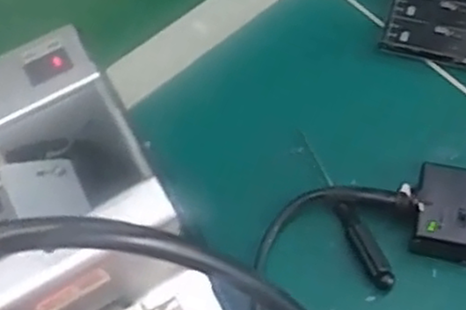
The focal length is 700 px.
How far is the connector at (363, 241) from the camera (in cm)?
43.4
